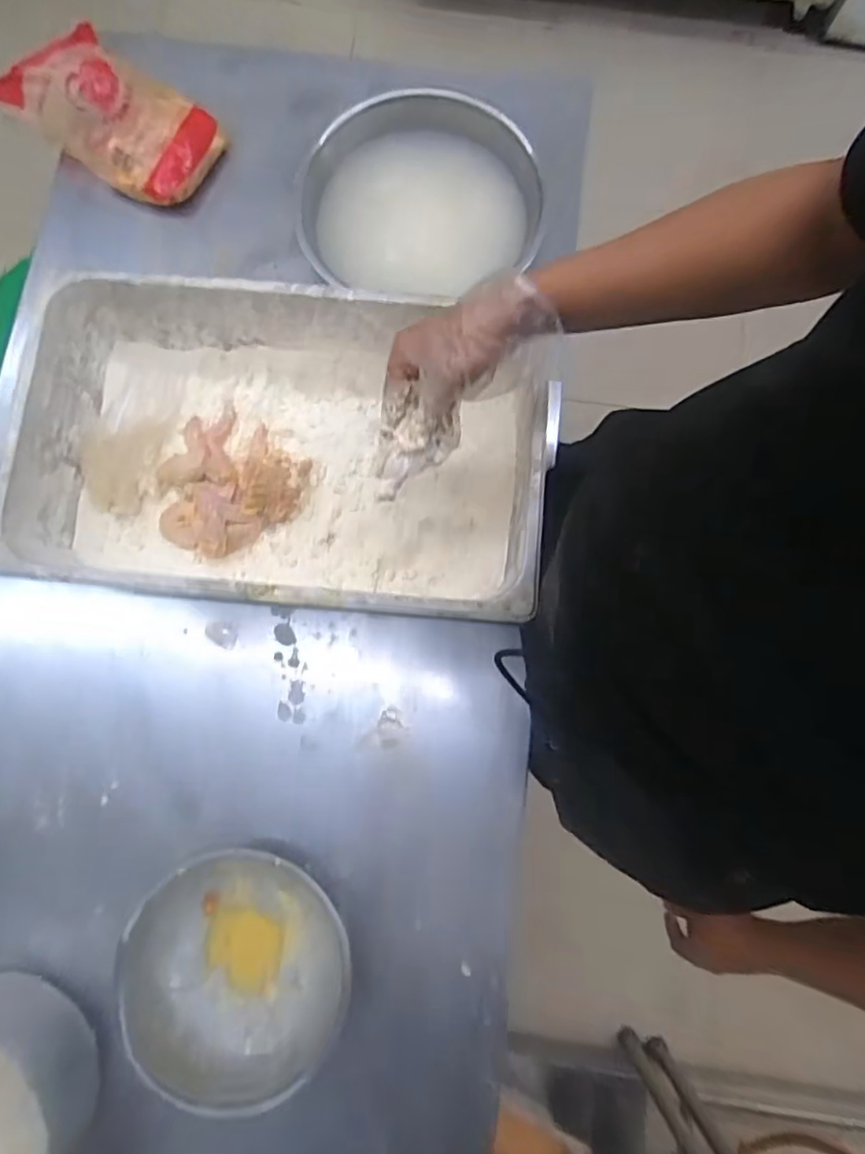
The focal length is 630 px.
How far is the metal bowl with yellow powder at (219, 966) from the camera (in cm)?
64.0
